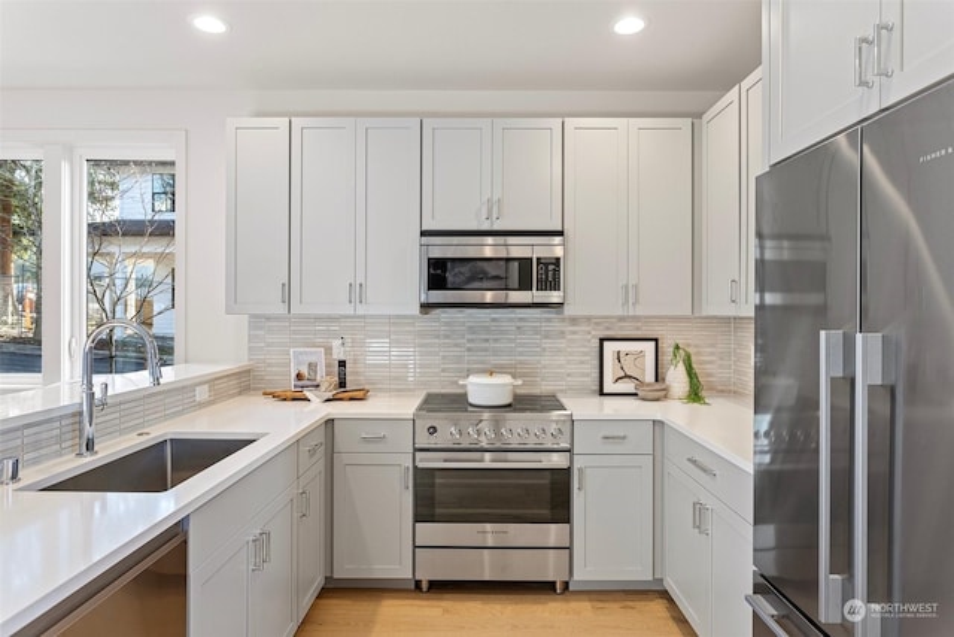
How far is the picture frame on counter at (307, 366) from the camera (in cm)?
324.0
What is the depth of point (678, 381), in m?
3.13
